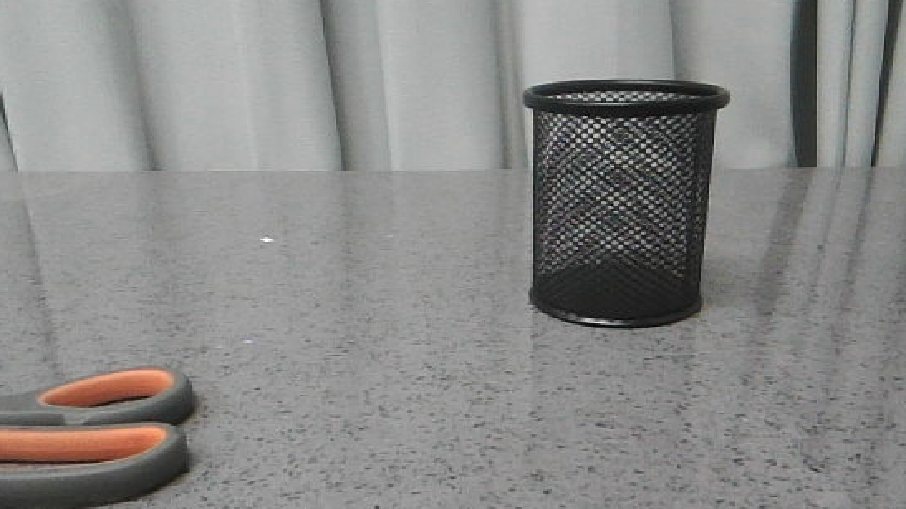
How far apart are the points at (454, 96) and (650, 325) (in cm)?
37.2
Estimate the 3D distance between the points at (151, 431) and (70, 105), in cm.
51.2
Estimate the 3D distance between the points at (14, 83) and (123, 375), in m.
0.488
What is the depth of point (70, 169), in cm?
66.8
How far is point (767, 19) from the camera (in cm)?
66.3
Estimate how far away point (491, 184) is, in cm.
68.8
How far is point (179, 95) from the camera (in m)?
0.696
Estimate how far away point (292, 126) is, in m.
0.660
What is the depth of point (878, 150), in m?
0.701
